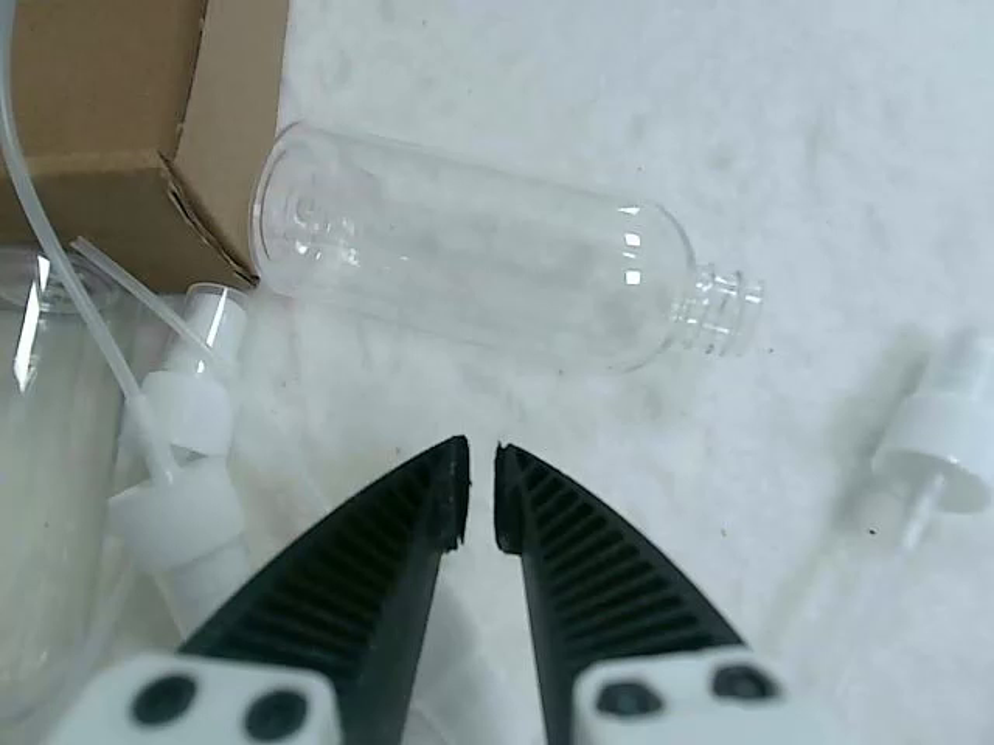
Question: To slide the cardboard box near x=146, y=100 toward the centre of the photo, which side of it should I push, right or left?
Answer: Left.

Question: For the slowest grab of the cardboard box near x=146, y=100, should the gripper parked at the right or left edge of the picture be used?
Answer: Right.

